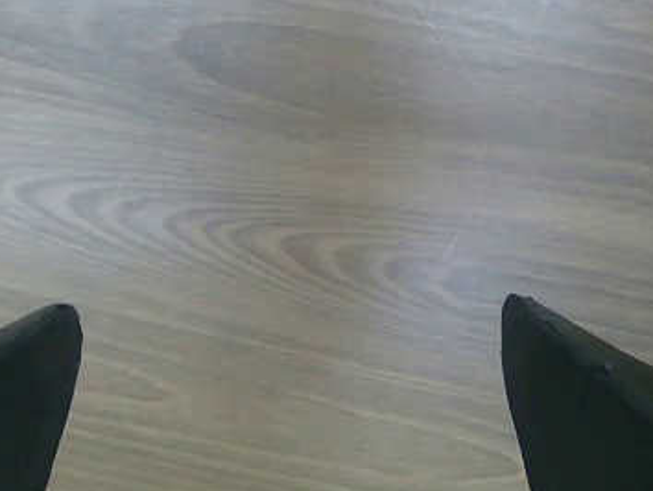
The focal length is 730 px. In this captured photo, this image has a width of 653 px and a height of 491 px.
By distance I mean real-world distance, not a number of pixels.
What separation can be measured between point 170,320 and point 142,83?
0.314ft

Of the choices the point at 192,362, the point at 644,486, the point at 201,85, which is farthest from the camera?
the point at 192,362

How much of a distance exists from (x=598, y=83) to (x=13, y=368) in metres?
0.221

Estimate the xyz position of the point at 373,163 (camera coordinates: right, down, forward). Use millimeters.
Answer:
(18, -31, 275)

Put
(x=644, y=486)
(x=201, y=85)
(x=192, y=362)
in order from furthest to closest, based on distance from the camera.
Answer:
(x=192, y=362)
(x=201, y=85)
(x=644, y=486)

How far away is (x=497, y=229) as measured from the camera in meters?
0.280

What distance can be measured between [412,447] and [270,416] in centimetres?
6.1

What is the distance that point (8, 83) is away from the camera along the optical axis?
0.902ft

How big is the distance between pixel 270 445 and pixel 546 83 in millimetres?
184

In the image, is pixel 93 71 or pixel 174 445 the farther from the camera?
pixel 174 445

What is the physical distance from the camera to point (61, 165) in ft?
0.929

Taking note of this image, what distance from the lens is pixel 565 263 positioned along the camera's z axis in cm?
28.2

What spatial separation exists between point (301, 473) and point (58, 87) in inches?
7.38

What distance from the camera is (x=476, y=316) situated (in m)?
0.290

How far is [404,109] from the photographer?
269mm

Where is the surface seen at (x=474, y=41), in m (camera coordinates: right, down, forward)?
(0.053, -0.073, 0.260)

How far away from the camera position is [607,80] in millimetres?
261

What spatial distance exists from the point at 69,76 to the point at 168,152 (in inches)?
1.85

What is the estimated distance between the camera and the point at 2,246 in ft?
0.968

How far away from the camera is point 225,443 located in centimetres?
31.5

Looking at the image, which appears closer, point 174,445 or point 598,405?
point 598,405

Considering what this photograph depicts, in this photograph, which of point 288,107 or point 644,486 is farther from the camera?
point 288,107

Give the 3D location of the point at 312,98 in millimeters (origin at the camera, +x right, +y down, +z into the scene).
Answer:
(-5, -55, 270)
